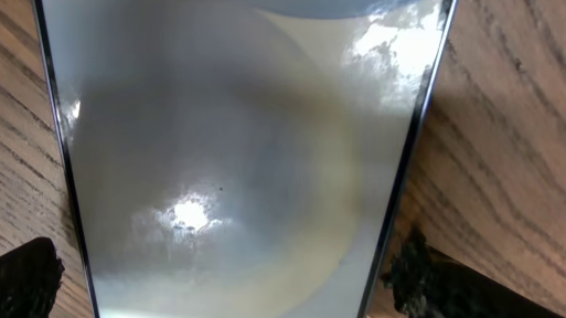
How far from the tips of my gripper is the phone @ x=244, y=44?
0.058 metres.
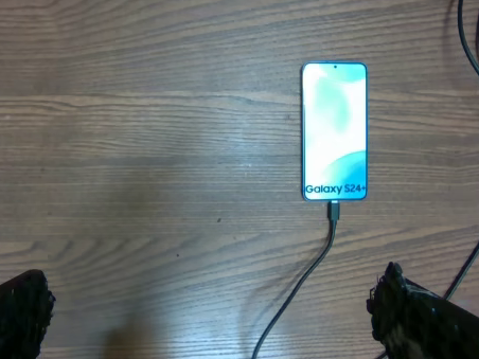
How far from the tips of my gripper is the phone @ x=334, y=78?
0.352 metres.
